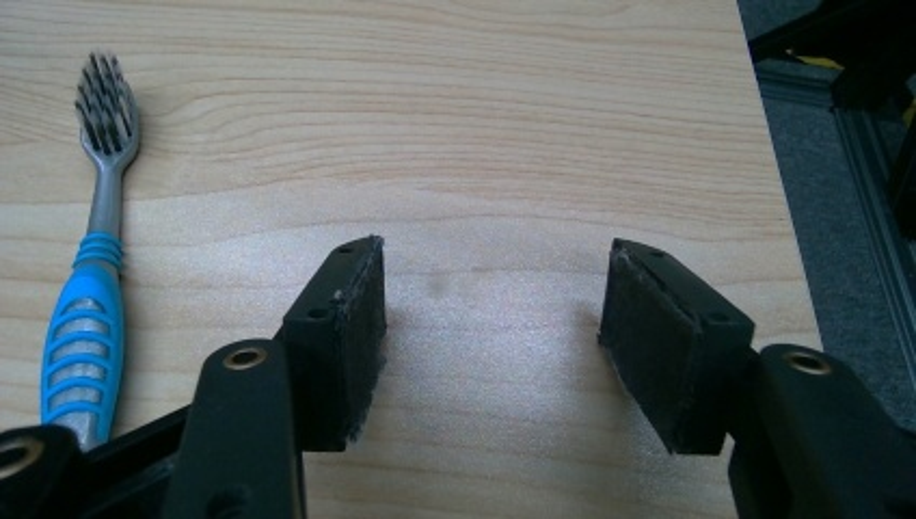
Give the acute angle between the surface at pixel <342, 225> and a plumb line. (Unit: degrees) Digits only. 90
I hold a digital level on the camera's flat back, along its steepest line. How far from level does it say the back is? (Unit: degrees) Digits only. 29
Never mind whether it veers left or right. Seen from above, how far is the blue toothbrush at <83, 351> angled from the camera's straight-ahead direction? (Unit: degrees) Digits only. 17
